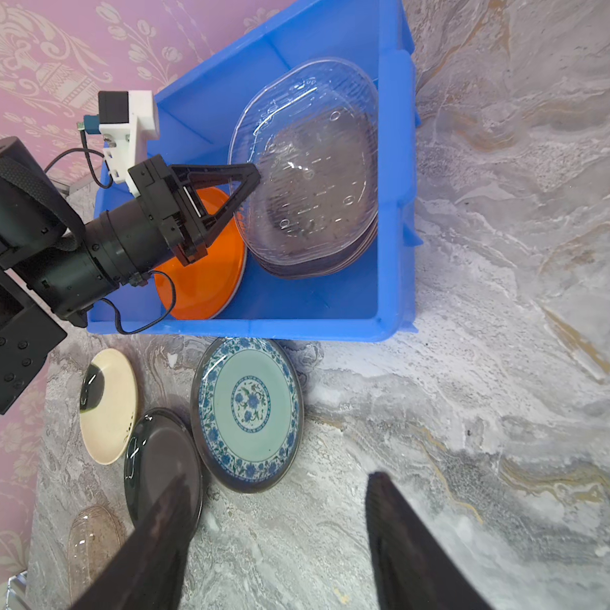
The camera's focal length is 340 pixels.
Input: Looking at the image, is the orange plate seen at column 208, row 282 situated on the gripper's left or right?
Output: Left.
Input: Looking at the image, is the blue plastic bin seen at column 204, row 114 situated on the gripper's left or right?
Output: Left.
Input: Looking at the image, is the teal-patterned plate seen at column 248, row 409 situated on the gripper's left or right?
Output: Left.
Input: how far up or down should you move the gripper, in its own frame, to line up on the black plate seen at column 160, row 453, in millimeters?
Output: 265 mm down.
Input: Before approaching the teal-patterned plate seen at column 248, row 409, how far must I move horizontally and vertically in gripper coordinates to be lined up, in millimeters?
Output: 29 mm to the left; 174 mm down.
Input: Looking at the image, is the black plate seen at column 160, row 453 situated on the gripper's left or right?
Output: Left.
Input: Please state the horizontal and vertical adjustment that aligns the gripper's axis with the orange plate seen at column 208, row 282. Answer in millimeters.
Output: 81 mm to the left; 77 mm down.
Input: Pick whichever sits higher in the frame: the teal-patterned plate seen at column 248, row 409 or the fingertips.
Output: The teal-patterned plate seen at column 248, row 409.
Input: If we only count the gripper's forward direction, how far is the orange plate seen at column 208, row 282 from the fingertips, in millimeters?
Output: About 307 mm.
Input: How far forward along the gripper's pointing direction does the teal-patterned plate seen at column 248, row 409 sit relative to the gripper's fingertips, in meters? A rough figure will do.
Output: About 0.22 m.
